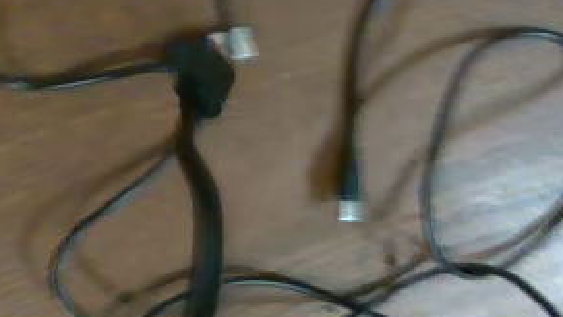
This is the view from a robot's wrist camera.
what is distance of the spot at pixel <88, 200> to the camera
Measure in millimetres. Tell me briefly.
In camera coordinates, the spot at pixel <88, 200> has a depth of 225 mm.

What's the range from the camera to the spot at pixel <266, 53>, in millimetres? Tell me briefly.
The z-distance from the camera to the spot at pixel <266, 53> is 239 mm.

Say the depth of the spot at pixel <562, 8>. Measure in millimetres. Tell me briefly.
The distance from the camera to the spot at pixel <562, 8> is 275 mm.

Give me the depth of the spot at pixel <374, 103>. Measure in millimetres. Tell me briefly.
Relative to the camera, the spot at pixel <374, 103> sits at a depth of 255 mm.

